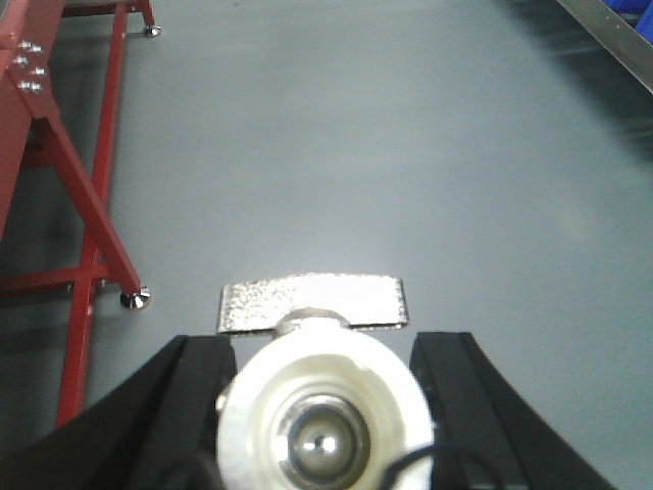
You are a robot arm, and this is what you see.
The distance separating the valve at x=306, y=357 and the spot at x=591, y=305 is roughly 1.41 m.
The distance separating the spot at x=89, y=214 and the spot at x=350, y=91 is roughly 1.19 m.
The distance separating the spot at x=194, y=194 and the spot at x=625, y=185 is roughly 1.35 m.
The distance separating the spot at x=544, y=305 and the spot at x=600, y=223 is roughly 0.37 m.
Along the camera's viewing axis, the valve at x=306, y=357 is 0.10 m out.
